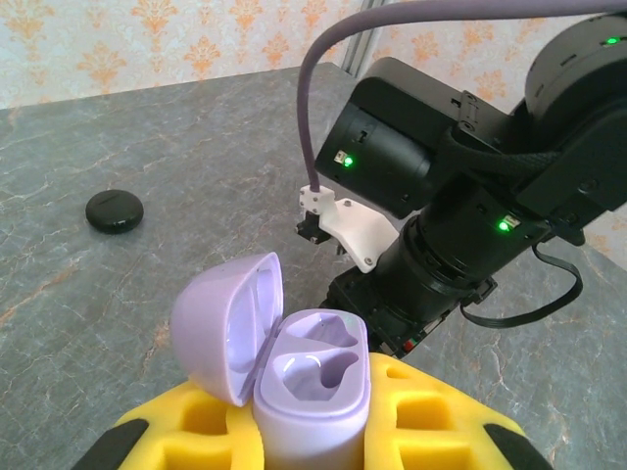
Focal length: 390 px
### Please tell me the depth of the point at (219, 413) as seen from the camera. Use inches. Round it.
3in

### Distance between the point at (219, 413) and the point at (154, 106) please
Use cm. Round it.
52cm

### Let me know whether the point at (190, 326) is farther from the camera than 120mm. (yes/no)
no

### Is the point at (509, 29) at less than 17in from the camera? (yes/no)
no

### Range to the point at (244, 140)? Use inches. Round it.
20in

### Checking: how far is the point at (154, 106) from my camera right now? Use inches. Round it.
20in

